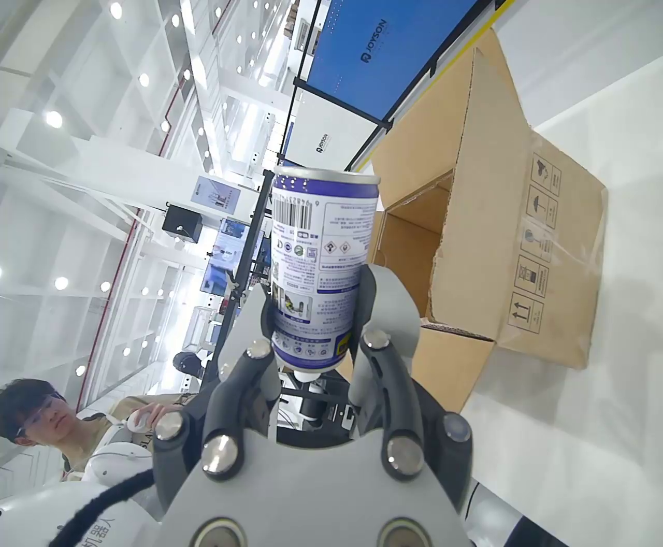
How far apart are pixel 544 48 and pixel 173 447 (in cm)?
200.1

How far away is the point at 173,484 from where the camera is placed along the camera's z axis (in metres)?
0.064

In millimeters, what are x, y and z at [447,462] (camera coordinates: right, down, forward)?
(35, 52, 68)

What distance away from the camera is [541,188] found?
0.831 feet

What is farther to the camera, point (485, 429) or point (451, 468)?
point (485, 429)

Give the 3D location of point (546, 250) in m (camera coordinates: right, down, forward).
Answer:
(0.240, -0.025, 0.257)

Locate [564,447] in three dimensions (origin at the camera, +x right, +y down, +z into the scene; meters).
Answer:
(0.284, 0.201, 0.271)

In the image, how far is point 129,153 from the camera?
3633 mm

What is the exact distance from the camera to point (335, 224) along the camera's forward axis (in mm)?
109

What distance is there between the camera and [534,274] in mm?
250

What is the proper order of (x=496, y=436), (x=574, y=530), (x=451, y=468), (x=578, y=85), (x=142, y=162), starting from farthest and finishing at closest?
(x=142, y=162)
(x=578, y=85)
(x=496, y=436)
(x=574, y=530)
(x=451, y=468)

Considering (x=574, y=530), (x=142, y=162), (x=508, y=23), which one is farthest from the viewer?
(x=142, y=162)

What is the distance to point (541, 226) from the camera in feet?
0.832

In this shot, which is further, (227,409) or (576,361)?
(576,361)

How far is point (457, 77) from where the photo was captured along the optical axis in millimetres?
301

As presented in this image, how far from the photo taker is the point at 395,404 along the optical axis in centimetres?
7.3

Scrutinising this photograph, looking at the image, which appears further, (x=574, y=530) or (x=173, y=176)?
(x=173, y=176)

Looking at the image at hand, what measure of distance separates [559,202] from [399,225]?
273 mm

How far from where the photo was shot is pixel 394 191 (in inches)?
18.68

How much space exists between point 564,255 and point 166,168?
15.528 feet

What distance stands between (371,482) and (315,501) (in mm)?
14
